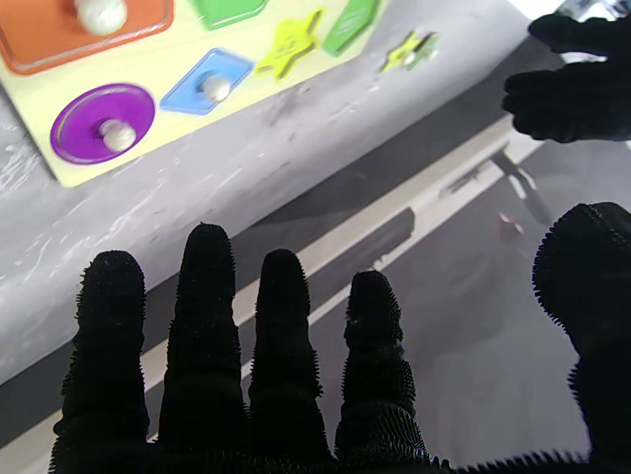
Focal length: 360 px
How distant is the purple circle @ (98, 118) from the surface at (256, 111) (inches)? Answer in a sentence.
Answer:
The actual distance between the surface at (256, 111) and the purple circle @ (98, 118) is close to 4.9 in.
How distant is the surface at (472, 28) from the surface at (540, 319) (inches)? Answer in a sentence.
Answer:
The actual distance between the surface at (540, 319) and the surface at (472, 28) is close to 20.5 in.
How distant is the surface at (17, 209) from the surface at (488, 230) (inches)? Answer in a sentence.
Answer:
The actual distance between the surface at (488, 230) and the surface at (17, 209) is close to 29.0 in.
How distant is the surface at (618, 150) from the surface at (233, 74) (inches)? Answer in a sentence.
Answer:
The actual distance between the surface at (233, 74) and the surface at (618, 150) is close to 44.7 in.
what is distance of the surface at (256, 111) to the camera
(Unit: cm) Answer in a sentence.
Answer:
Along the camera's viewing axis, the surface at (256, 111) is 25.3 cm out.
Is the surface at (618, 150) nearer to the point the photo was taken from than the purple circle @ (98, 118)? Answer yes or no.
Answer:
No
